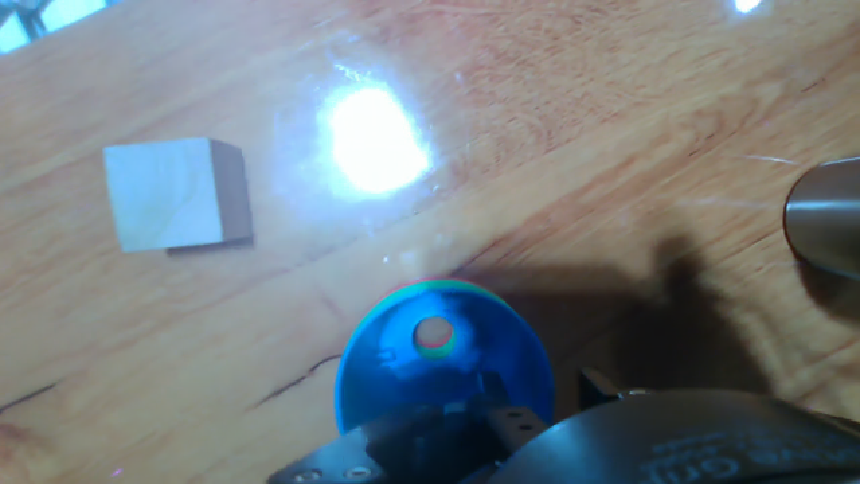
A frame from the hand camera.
For the wooden cube, the width is 6.3 cm.
Measured from the camera, the wooden cube is 27.5 cm away.
